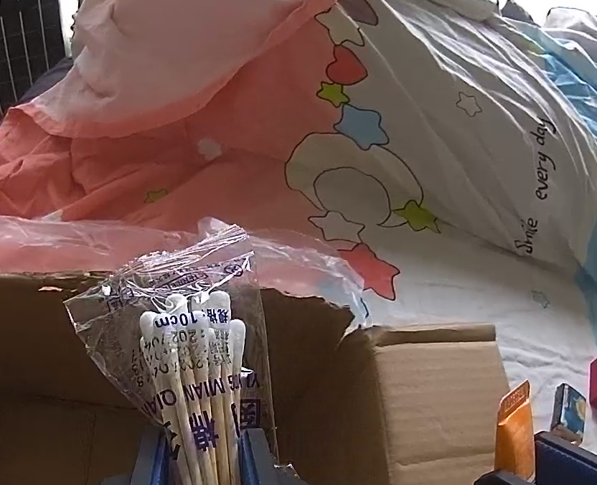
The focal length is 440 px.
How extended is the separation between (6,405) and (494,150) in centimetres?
59.3

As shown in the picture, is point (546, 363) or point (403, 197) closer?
point (546, 363)

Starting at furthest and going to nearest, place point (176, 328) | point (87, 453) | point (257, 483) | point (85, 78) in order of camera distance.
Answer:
point (85, 78)
point (87, 453)
point (176, 328)
point (257, 483)

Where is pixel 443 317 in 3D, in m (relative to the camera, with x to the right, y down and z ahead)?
(0.166, 0.077, 0.479)

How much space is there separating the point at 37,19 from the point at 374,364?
0.803 metres

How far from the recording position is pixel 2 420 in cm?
25.9

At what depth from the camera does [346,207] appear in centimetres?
56.7

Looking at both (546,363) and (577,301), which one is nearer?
(546,363)

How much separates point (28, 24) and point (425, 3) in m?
0.655

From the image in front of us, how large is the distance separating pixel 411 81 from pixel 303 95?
13.0 cm

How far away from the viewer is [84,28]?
1.341 ft

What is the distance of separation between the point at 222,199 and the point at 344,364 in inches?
12.06

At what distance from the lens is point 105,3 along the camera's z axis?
40.3cm

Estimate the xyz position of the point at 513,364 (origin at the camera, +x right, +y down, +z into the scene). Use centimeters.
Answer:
(25.8, 12.6, 46.2)

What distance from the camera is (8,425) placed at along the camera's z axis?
10.17 inches

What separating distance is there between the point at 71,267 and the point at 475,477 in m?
0.340

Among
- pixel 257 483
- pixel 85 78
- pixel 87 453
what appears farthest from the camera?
pixel 85 78

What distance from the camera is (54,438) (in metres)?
0.265

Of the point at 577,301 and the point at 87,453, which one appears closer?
the point at 87,453

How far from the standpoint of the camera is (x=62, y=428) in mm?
272

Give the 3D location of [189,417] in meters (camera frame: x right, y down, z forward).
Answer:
(-0.026, 0.043, 0.099)

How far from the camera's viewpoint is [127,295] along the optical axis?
11.7 centimetres

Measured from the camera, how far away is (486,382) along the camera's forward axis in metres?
0.212
